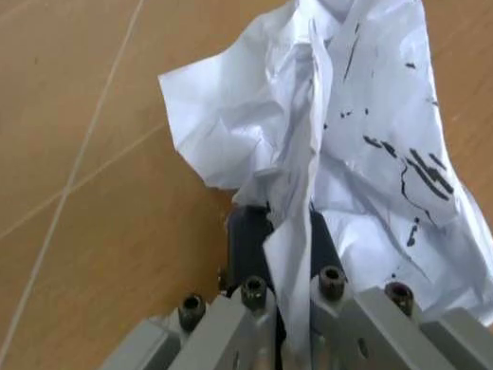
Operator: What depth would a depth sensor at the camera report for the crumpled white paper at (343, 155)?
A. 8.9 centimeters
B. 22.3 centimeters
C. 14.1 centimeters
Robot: C
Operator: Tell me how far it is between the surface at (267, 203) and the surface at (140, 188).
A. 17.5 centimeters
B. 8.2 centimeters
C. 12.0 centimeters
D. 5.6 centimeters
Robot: B
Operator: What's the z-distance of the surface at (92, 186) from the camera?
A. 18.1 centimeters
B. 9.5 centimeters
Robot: A
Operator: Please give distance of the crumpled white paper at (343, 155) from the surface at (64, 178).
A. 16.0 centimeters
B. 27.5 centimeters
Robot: A
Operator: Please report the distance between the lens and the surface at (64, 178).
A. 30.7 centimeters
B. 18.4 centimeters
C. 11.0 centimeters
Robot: B
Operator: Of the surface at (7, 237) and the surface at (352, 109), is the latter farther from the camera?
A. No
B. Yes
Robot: A
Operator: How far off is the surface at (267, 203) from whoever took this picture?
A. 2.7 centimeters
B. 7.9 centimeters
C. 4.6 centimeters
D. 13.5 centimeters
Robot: D
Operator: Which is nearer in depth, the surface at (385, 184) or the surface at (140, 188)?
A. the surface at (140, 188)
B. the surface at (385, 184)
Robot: B
